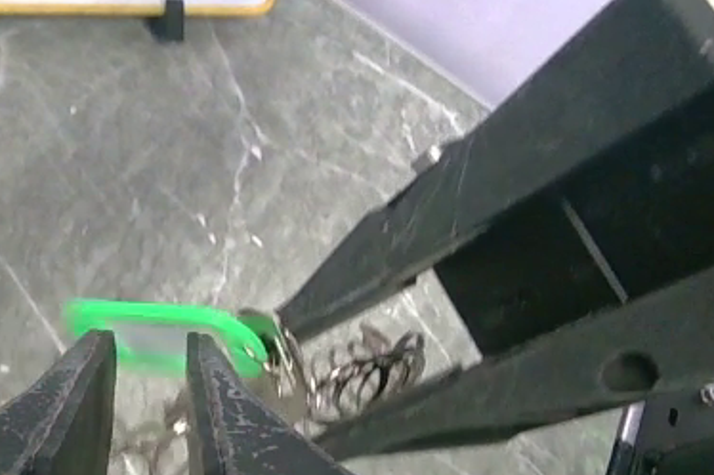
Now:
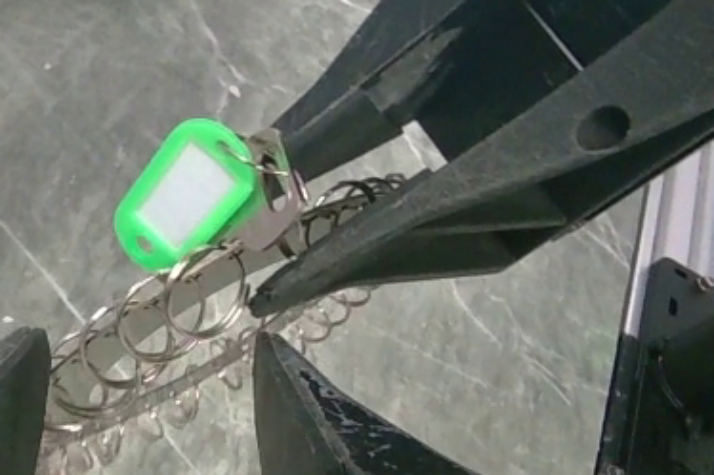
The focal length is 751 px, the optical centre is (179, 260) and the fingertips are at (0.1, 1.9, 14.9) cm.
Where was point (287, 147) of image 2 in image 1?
[290, 326]
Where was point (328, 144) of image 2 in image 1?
[336, 320]
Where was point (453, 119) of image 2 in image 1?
[474, 280]
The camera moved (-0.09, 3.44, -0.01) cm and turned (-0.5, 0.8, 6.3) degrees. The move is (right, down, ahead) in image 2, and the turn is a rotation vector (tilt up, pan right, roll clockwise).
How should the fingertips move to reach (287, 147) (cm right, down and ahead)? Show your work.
Same point in image 1: (290, 326)
Lens distortion: small
Corrected for the turn = (290, 326) rotated by (0.5, -0.8, -6.3) degrees = (285, 307)
Parallax in y = 307 − 147 = 160 px
Pixels from centre = 307 − 260 = 47 px
Depth = (focal length × move down − pixels from centre × move ahead) / parallax = (751 × 3.44 − 47 × (-0.01)) / 160 = (2583.44 − (-0.47)) / 160 = 2583.91 / 160 = 16.1 cm
Right of the camera = (x − centre x) × depth / focal length = (287 − 179) × 16.1 / 751 = 2.3 cm
Down from the camera = (y − centre y) × depth / focal length = (147 − 260) × 16.1 / 751 = -2.4 cm
Offset = (right, down, depth) − fingertips = (2.3, -2.4, 16.1) − (0.1, 1.9, 14.9) = (2.2, -4.3, 1.2) cm
If I closed now, would that point be between the fingertips? no
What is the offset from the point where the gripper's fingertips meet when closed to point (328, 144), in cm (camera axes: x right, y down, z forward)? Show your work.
Same point in image 1: (336, 320)
Lens distortion: small
Corrected for the turn = (336, 320) rotated by (0.5, -0.8, -6.3) degrees = (330, 296)
Parallax in y = 296 − 144 = 152 px
Pixels from centre = 296 − 260 = 36 px
Depth = (focal length × move down − pixels from centre × move ahead) / parallax = (751 × 3.44 − 36 × (-0.01)) / 152 = (2583.44 − (-0.36)) / 152 = 2583.8 / 152 = 17.0 cm
Right of the camera = (x − centre x) × depth / focal length = (328 − 179) × 17.0 / 751 = 3.4 cm
Down from the camera = (y − centre y) × depth / focal length = (144 − 260) × 17.0 / 751 = -2.6 cm
Offset = (right, down, depth) − fingertips = (3.4, -2.6, 17.0) − (0.1, 1.9, 14.9) = (3.3, -4.5, 2.1) cm
If I closed now, would that point be between the fingertips? no
